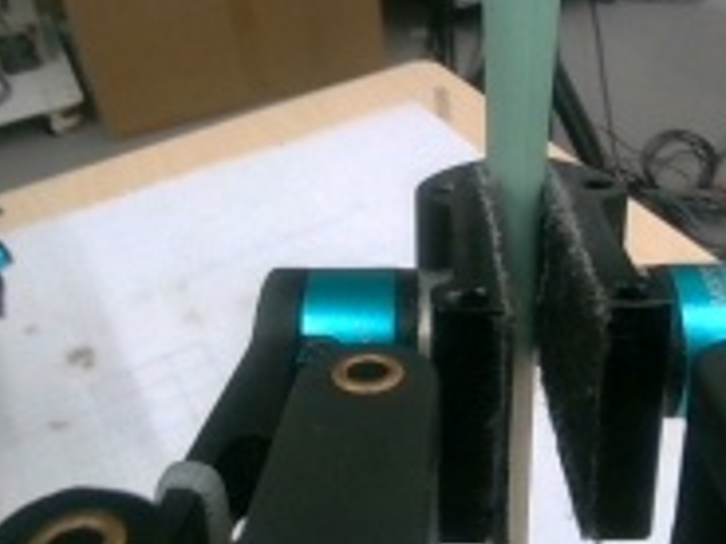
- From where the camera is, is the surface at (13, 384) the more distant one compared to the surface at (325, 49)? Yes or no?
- No.
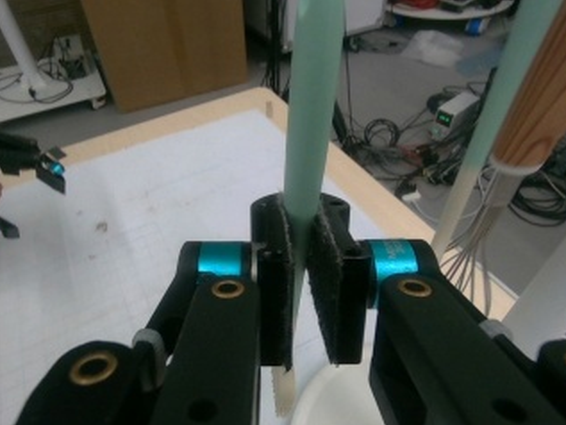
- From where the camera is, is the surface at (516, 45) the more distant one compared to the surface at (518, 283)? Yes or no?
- No.
